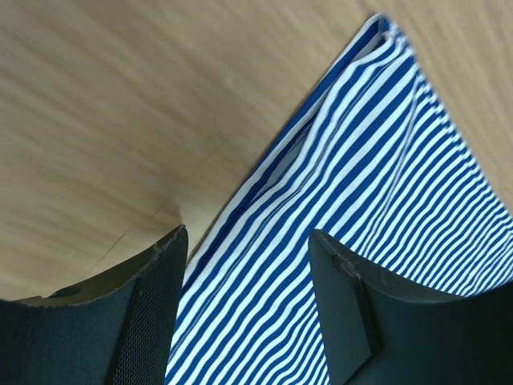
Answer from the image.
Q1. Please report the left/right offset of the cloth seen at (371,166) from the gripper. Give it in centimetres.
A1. Should be 7.3 cm to the right.

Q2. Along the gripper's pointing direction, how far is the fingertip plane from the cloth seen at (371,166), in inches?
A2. It's 2.0 in.

